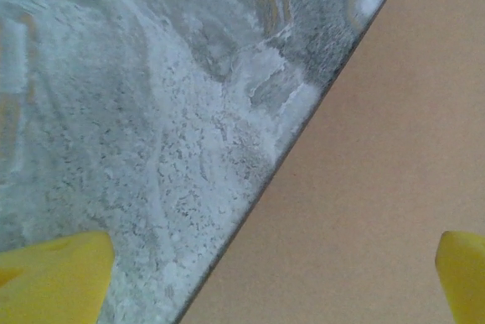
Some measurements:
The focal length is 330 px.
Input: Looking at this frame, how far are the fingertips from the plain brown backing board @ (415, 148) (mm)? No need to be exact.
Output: 96
